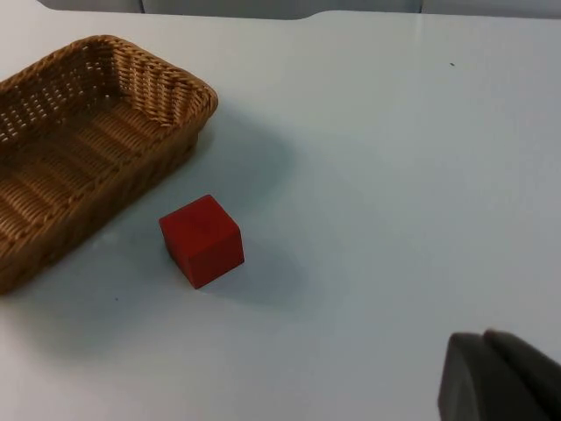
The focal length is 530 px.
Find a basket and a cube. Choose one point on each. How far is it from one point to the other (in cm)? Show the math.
Basket: at (202, 92), depth: about 52.4 cm
Cube: at (202, 241), depth: about 42.2 cm
Difference across the image: about 14.4 cm
Depth difference = 52.4 - 42.2 = 10.2 cm
Straight-line distance = sqrt(difference across the image^2 + depth difference^2) = sqrt(14.4^2 + 10.2^2) = 17.6 cm
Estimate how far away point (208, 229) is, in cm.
42.9
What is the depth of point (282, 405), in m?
0.387
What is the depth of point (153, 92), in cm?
56.9
